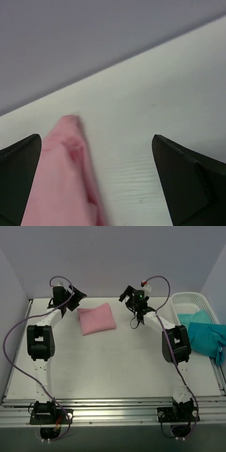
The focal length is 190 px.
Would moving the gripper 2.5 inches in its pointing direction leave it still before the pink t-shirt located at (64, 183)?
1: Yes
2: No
2
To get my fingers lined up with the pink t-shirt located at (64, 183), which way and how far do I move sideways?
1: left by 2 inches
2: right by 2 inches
1
